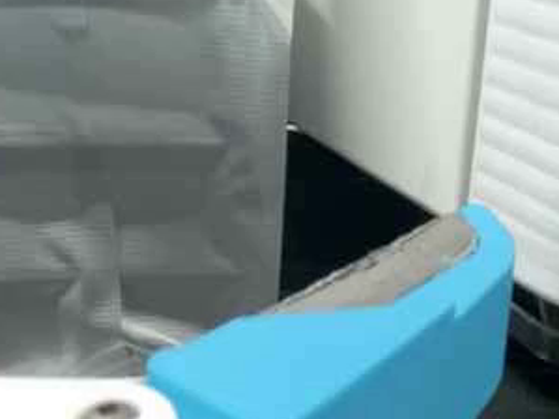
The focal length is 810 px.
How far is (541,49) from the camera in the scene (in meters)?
0.172

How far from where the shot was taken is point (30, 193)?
204mm

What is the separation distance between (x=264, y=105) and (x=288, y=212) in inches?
4.91

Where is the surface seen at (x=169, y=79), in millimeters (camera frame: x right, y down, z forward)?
(-25, -30, 191)

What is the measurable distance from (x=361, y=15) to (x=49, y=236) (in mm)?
103

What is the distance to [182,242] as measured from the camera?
0.211m

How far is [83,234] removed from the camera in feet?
0.688

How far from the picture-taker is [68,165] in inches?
7.92

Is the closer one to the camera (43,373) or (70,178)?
(70,178)

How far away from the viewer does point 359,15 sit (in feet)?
0.764

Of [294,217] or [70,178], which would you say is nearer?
[70,178]

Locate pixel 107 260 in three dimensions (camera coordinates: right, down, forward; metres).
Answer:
(-0.042, 0.012, 0.213)

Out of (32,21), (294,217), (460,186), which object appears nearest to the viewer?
(32,21)

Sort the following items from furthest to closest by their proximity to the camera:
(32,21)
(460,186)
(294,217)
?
1. (294,217)
2. (460,186)
3. (32,21)

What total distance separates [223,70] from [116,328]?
76 mm

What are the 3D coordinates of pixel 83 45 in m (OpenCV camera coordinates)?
(-0.044, -0.037, 0.187)

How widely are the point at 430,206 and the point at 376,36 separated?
51 mm

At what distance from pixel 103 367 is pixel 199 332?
0.026 meters

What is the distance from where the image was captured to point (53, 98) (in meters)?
0.193

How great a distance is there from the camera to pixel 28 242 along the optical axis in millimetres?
210

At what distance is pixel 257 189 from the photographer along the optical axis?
20.4cm

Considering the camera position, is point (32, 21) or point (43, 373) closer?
point (32, 21)
